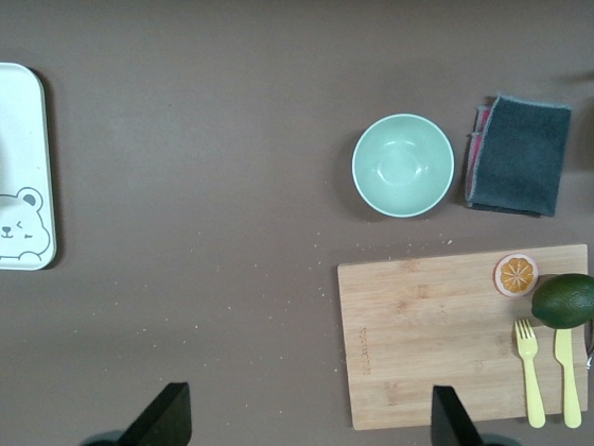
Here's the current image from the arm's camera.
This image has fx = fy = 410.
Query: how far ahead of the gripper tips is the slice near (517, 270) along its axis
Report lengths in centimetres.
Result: About 36.8 centimetres along the axis.
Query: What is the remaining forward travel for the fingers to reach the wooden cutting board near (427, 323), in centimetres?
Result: About 37.7 centimetres, forward only.
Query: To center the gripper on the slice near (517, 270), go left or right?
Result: From what I can see, right.
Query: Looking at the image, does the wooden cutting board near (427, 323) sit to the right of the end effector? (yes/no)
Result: Yes.
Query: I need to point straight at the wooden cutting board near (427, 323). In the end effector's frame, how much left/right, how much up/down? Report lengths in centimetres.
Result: It's 12.9 centimetres to the right and 8.8 centimetres down.
